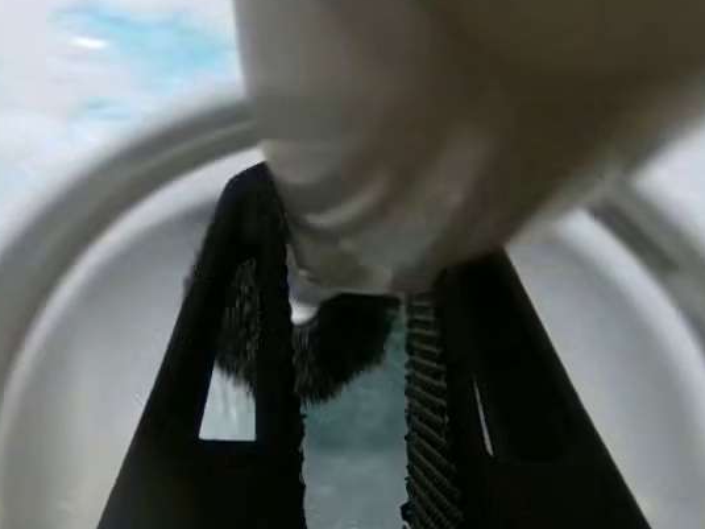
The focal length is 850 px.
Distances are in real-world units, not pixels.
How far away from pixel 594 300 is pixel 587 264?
0.017m

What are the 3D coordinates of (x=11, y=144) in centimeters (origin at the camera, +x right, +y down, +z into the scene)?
(-11.0, -3.9, 25.8)

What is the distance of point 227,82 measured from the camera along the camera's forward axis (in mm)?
260

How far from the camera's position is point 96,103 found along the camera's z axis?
25.8 cm

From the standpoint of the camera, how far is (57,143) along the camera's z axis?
0.258 metres

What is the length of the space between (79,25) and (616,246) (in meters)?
0.206

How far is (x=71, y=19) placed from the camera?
26.0cm

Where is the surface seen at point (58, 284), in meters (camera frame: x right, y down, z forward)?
(-0.111, 0.007, 0.306)

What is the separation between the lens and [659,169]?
10.27 inches

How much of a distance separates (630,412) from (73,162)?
23.4 cm

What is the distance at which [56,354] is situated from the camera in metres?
0.328

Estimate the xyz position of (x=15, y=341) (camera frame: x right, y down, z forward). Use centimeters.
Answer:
(-12.6, 2.8, 30.0)

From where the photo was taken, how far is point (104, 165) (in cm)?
26.2

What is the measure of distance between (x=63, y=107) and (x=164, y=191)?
0.064 meters

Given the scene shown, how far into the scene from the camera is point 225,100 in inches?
10.32

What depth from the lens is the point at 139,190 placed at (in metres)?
0.301

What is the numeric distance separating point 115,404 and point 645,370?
218 millimetres
